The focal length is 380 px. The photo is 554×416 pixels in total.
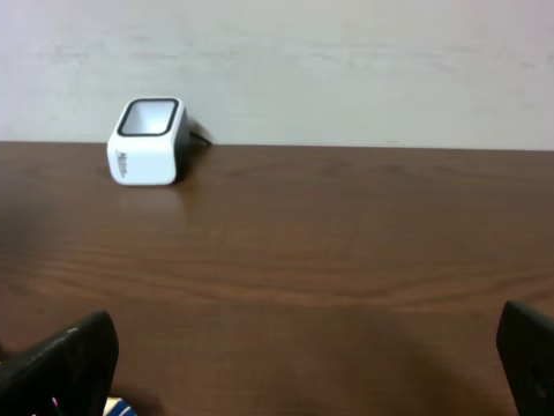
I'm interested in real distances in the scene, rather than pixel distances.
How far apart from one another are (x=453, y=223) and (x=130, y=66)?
505 mm

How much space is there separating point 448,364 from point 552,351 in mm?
222

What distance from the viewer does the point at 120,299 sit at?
0.34m

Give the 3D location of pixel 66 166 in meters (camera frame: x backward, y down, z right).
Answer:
(-0.573, -0.061, -0.311)

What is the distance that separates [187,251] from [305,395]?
0.639 ft

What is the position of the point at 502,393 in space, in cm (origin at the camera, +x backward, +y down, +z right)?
(-24.1, 12.5, 15.2)

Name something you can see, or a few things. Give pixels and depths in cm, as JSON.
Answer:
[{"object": "pale wall", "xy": [397, 58], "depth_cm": 51.7}, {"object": "dark wood counter", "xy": [397, 266], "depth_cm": 35.3}]

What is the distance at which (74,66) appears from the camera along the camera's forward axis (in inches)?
23.17

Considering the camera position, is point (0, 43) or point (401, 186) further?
point (0, 43)

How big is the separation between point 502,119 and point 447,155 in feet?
0.31

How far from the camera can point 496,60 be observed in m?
0.50

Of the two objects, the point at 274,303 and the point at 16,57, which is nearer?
the point at 274,303

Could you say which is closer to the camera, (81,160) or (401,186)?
(401,186)

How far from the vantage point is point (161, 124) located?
51.4cm

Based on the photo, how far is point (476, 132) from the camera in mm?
554

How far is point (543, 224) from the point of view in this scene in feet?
1.30

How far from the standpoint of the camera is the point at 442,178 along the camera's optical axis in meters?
0.49

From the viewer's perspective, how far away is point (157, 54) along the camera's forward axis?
0.56m
